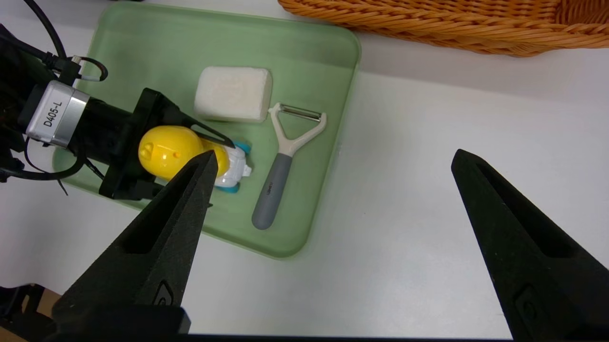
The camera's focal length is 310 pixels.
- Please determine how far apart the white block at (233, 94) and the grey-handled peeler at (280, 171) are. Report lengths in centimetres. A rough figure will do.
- Approximately 10 centimetres.
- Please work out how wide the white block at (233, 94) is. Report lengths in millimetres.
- Around 62 millimetres, I'd say.
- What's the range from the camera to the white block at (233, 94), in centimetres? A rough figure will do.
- That's 35 centimetres.
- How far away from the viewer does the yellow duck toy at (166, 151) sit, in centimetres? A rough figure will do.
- 26 centimetres.
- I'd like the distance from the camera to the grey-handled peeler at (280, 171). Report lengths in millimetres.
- Roughly 333 millimetres from the viewpoint.
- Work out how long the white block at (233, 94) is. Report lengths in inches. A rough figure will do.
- I make the white block at (233, 94) about 4 inches.
